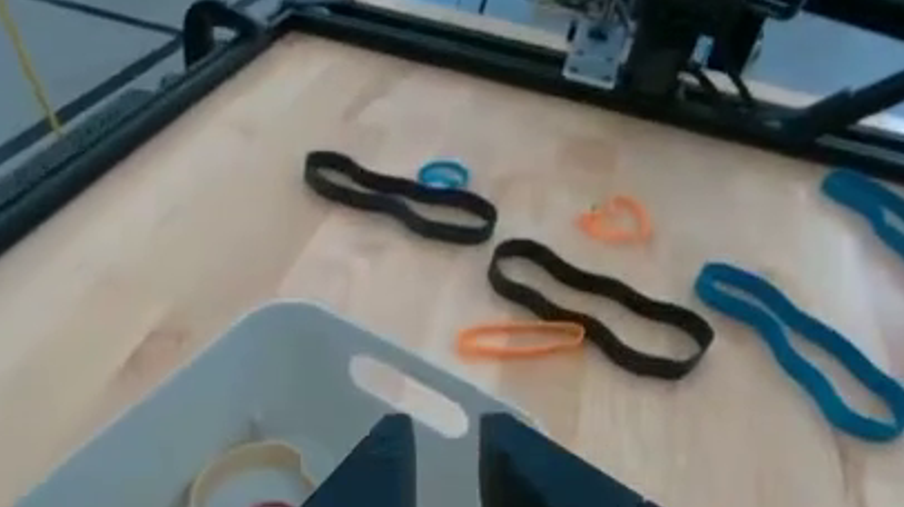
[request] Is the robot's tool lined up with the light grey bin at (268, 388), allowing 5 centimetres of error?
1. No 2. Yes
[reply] 1.
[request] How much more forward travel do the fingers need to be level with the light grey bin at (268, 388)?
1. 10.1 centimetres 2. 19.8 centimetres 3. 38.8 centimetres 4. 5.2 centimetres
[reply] 2.
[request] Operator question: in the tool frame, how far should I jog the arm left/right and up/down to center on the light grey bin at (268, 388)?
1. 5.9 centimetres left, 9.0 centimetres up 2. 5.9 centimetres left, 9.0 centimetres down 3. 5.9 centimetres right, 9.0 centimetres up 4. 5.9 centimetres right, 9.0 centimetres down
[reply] 2.
